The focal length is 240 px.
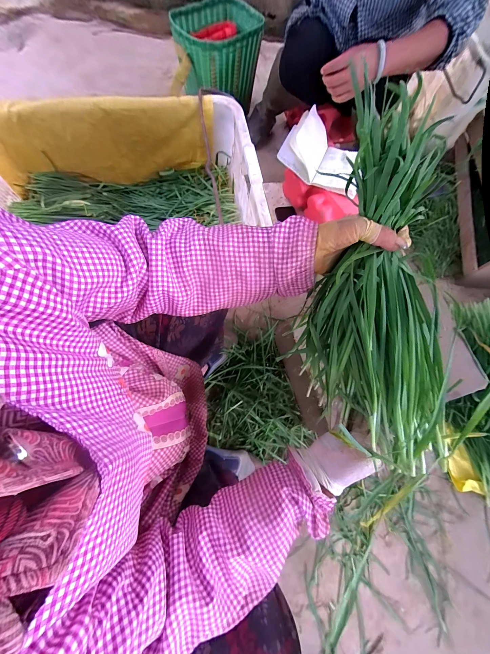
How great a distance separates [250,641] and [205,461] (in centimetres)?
32.0

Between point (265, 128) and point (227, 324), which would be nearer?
point (227, 324)

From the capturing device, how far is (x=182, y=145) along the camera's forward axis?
0.669m

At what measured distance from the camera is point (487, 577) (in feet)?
2.097

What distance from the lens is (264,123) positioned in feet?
3.120

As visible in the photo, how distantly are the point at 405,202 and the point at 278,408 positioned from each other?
0.601 m

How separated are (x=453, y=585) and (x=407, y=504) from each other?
20.5 cm

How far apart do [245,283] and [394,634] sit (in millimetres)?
954

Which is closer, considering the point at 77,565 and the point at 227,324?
the point at 77,565

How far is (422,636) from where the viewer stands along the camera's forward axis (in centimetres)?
60.0

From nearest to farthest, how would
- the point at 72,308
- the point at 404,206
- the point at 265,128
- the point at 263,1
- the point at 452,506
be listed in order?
the point at 72,308 → the point at 404,206 → the point at 452,506 → the point at 265,128 → the point at 263,1

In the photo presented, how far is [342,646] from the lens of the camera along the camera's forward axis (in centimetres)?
59.1

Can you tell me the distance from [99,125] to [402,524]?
1.317m

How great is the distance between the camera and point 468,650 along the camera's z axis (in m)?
0.598

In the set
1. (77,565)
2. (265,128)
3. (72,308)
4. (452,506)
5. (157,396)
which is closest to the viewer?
(77,565)

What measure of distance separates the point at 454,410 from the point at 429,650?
1.957 feet

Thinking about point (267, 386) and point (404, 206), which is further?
point (267, 386)

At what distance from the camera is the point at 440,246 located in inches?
36.75

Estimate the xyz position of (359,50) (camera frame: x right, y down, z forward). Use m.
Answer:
(0.279, -0.676, 0.579)

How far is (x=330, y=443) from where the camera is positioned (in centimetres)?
32.5

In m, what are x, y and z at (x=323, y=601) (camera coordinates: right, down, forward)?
(0.201, 0.700, 0.606)

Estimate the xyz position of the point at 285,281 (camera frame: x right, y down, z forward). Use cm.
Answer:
(5.4, -6.1, 31.9)

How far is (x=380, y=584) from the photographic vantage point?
0.630 metres
